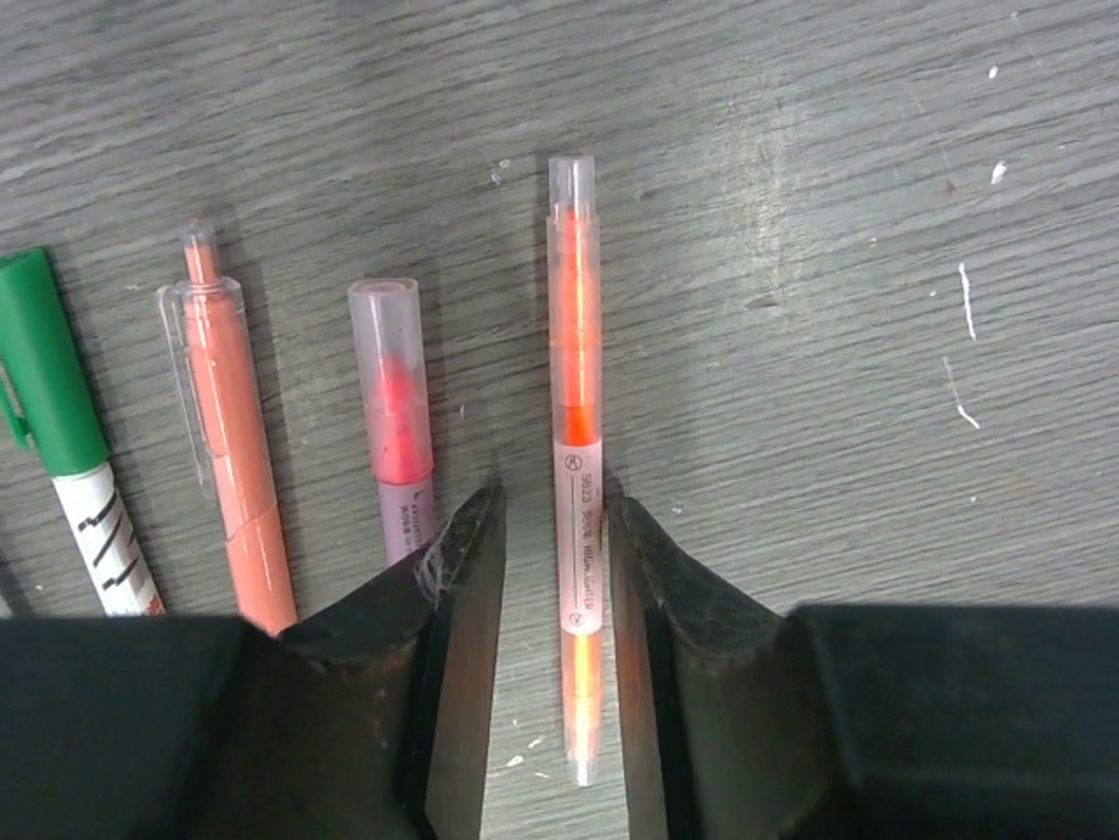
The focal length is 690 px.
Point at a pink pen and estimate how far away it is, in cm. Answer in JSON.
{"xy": [382, 305], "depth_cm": 12.1}
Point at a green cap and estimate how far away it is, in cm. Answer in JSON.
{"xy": [37, 345], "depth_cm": 12.2}
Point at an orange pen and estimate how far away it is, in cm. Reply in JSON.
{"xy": [572, 223], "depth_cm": 12.4}
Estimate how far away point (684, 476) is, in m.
0.151
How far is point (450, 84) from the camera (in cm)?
11.7
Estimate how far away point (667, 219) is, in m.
0.128
